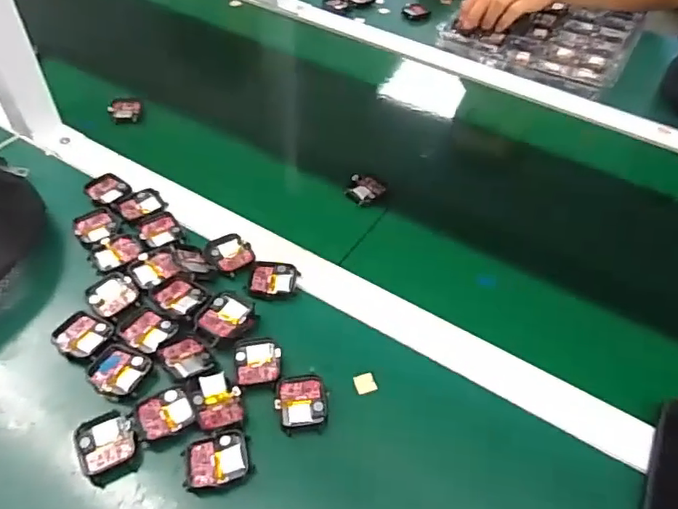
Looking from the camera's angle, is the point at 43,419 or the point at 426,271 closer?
the point at 43,419

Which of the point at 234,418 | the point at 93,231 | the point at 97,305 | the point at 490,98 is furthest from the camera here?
the point at 490,98

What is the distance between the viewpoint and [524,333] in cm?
59.3

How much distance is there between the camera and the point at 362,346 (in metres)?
0.48

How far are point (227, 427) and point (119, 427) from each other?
79mm

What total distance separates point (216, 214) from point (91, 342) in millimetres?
171

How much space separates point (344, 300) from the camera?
0.51 metres

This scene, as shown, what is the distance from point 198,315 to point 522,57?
608mm

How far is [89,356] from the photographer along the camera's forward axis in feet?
1.50

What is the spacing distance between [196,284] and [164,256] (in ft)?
0.17

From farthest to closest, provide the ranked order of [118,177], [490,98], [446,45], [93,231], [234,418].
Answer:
[490,98], [446,45], [118,177], [93,231], [234,418]

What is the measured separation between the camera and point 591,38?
2.762 feet

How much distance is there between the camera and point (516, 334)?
0.60 metres

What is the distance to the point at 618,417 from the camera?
43.8 centimetres

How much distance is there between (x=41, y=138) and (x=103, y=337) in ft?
0.99

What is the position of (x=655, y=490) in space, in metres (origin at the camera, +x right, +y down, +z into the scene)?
(0.222, 0.166, 0.384)

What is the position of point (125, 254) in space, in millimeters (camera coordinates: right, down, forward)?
(-198, 0, 530)

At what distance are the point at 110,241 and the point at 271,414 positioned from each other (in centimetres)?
24.1

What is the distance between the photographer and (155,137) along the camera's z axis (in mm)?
681

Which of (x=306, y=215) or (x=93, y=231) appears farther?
(x=306, y=215)

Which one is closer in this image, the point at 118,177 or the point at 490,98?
the point at 118,177

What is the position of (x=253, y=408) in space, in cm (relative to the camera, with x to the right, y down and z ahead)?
(-6.5, 11.7, 43.1)

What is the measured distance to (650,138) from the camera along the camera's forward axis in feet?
2.28
